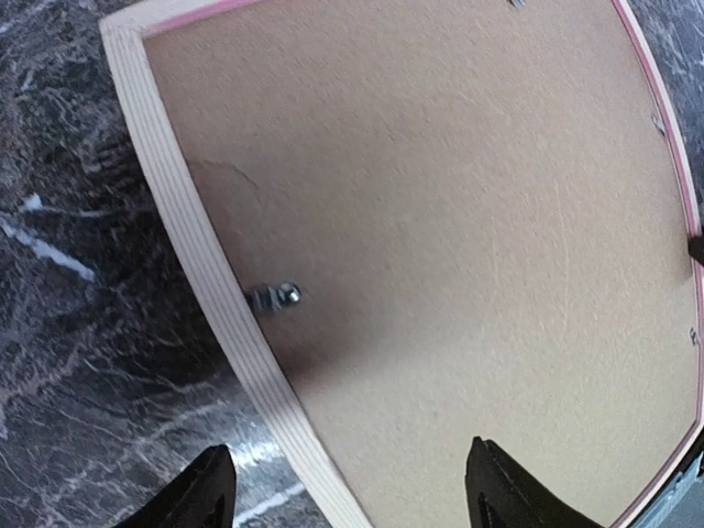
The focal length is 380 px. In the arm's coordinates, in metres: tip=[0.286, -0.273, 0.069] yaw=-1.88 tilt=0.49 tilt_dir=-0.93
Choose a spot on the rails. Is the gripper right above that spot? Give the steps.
Rails: pixel (213, 264)
Going straight down, the gripper lands at: (310, 396)
Gap right in the image ≈ -0.035 m
Gap up in the image ≈ 0.054 m
Image right, in the arm's axes = (cos(yaw), sin(yaw)) = (cos(-1.88), sin(-1.88)) = (-0.304, -0.953)
Image up, in the arm's axes = (-sin(yaw), cos(yaw)) = (0.953, -0.304)
Move = gap right · image right + gap up · image up = -0.035 · (-0.304, -0.953) + 0.054 · (0.953, -0.304) = (0.062, 0.017) m
New position = tip + move = (0.286, -0.273) + (0.062, 0.017) = (0.348, -0.256) m
Distance to move = √(0.062² + 0.017²) = 0.064 m
Lined up (within 0.02 m)? 0.064 ≥ 0.02, so no
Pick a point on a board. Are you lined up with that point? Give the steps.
Board: pixel (440, 243)
Going straight down, the gripper lands at: (310, 396)
Gap right in the image ≈ 0.057 m
Gap up in the image ≈ 0.060 m
Image right, in the arm's axes = (cos(yaw), sin(yaw)) = (cos(-1.88), sin(-1.88)) = (-0.304, -0.953)
Image up, in the arm's axes = (-sin(yaw), cos(yaw)) = (0.953, -0.304)
Move = gap right · image right + gap up · image up = 0.057 · (-0.304, -0.953) + 0.060 · (0.953, -0.304) = (0.040, -0.073) m
New position = tip + move = (0.286, -0.273) + (0.040, -0.073) = (0.326, -0.346) m
Distance to move = √(0.040² + (-0.073)²) = 0.083 m
Lined up (within 0.02 m)? 0.083 ≥ 0.02, so no
